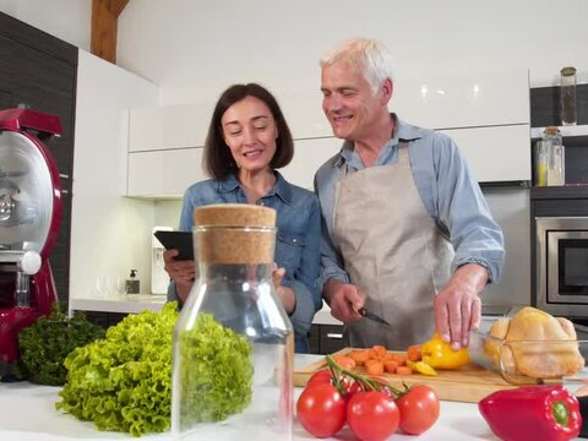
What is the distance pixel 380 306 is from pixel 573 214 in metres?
1.26

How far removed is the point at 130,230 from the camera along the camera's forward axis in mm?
3668

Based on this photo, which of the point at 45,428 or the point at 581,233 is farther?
the point at 581,233

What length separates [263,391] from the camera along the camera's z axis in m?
0.58

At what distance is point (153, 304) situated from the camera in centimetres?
301

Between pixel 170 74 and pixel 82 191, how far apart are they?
1.06 metres

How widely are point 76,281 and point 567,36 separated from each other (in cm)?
281

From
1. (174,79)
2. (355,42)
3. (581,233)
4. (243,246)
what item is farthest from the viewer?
(174,79)

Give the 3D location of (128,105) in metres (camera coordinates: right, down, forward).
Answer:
(-0.95, -0.66, 3.59)

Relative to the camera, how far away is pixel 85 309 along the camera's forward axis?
10.5 ft

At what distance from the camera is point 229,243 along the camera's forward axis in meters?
0.54

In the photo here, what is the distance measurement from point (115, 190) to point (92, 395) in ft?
9.25

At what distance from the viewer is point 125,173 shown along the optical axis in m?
3.56

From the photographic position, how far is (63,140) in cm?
311

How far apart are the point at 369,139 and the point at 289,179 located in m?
1.40

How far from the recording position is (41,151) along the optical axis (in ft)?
3.98

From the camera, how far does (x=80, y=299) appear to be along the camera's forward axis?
10.4 feet

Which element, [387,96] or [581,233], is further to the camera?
[581,233]

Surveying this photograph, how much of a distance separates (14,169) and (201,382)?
2.77 feet

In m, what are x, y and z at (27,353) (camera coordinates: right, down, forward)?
(-0.47, 0.23, 1.11)

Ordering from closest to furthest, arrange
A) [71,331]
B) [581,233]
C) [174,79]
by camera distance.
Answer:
[71,331] → [581,233] → [174,79]

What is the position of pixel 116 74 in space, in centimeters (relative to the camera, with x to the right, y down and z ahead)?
(-99, -82, 350)

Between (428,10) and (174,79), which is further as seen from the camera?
(174,79)
